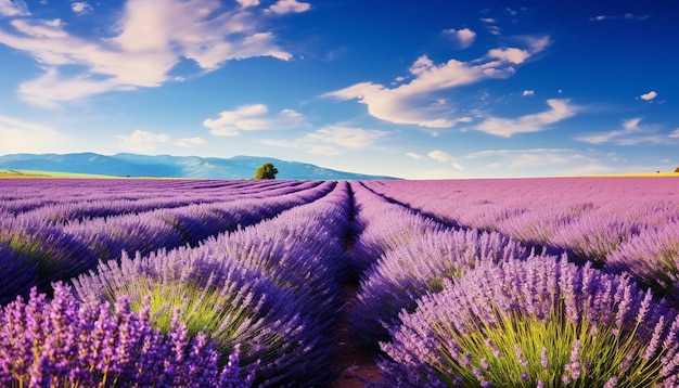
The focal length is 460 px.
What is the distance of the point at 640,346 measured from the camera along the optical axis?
1.61 m

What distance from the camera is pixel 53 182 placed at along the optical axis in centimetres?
2531

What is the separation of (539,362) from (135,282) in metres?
1.70

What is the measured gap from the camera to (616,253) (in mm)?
3680

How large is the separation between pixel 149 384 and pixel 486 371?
1.10 meters

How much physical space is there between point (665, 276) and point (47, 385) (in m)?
3.82

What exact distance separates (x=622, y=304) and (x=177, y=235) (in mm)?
4559

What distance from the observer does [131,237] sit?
4371 millimetres

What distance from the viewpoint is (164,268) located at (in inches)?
86.1

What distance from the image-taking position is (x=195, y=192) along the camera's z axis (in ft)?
55.9

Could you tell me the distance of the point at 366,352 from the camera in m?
2.98

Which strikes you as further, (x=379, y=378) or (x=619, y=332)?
(x=379, y=378)

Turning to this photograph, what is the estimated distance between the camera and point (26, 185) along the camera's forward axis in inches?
775

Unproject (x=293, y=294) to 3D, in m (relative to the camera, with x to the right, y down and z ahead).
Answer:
(-0.24, 0.53, 2.45)

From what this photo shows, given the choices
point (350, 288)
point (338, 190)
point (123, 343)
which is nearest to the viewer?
point (123, 343)

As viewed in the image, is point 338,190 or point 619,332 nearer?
point 619,332

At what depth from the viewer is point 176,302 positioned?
195cm

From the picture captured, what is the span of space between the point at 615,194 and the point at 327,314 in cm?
1255

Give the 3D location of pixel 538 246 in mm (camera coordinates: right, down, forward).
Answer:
(2156, 570, 5023)

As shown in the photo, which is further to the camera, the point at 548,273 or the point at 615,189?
the point at 615,189

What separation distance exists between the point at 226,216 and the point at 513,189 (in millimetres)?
16213

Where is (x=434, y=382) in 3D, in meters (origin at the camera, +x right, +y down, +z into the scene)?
(0.34, 0.67, 1.65)

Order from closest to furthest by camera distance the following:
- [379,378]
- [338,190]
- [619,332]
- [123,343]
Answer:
[123,343]
[619,332]
[379,378]
[338,190]
